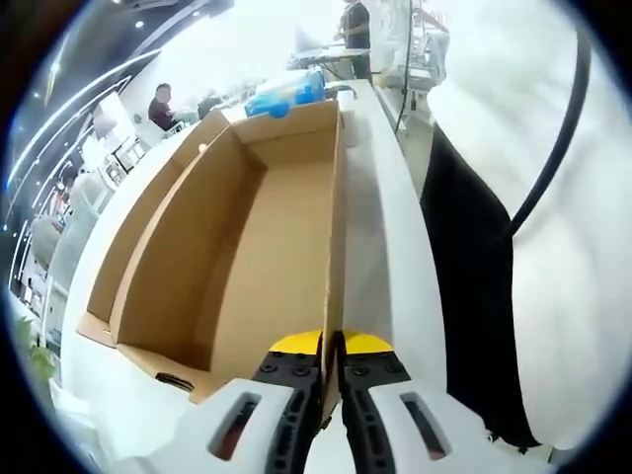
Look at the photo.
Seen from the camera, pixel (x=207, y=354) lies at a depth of 15 cm.
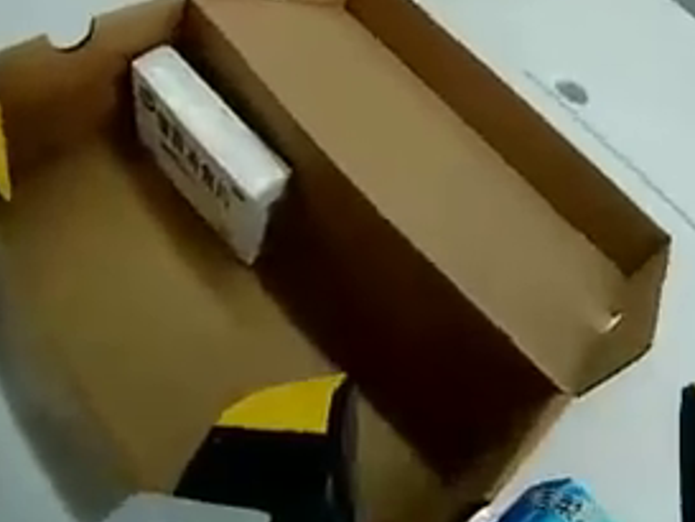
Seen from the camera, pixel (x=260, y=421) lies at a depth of 10 cm.
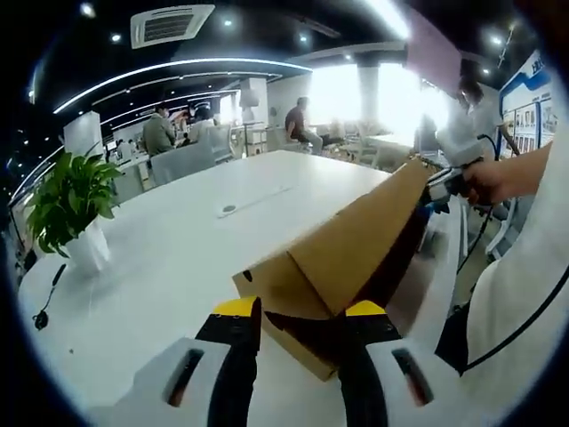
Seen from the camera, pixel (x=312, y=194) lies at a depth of 62 cm.
